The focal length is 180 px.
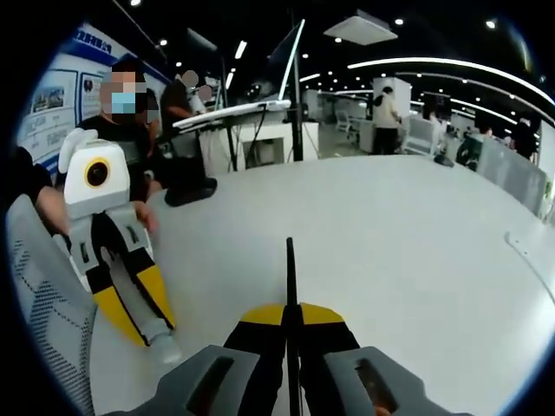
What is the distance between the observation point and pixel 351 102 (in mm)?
4373

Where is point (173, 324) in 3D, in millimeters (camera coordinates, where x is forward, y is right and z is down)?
(92, -77, 75)

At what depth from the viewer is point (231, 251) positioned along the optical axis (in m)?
0.176

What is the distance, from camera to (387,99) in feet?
7.759

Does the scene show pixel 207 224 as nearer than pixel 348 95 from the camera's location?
Yes

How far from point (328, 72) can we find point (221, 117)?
5621mm

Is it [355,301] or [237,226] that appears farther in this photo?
[237,226]

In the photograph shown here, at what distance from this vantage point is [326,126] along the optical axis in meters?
4.552

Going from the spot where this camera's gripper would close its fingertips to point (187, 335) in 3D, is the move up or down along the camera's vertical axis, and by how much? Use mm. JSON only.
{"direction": "down", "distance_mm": 25}

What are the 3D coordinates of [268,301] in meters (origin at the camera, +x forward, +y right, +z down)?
(0.128, -0.013, 0.065)

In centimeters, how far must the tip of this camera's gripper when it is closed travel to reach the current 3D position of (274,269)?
3.6

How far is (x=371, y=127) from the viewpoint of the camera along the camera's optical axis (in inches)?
125.34

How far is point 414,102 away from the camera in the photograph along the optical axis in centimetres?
387.5

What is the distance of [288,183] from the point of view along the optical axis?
321mm

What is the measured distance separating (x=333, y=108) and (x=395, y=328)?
18.449 ft

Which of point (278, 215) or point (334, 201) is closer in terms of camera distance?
point (278, 215)

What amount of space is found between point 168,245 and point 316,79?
5.771 metres

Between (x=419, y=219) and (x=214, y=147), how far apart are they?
1.556 meters

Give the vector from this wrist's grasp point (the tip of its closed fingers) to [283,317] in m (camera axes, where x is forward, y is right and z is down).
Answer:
(-0.043, -0.005, -0.010)

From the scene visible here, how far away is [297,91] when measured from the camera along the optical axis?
1.487 feet

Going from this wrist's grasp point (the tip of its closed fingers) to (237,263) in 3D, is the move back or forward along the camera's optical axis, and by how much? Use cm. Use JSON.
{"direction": "forward", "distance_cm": 3.7}

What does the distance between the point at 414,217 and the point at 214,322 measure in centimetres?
26.4

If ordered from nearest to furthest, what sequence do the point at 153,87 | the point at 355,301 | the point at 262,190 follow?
the point at 355,301, the point at 262,190, the point at 153,87

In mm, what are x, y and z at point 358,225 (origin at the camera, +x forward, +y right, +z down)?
(204, 86, 13)

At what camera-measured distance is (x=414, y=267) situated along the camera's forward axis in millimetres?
141

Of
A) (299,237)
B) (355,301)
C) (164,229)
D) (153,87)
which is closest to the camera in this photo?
(355,301)

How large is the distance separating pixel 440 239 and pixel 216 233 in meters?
0.278
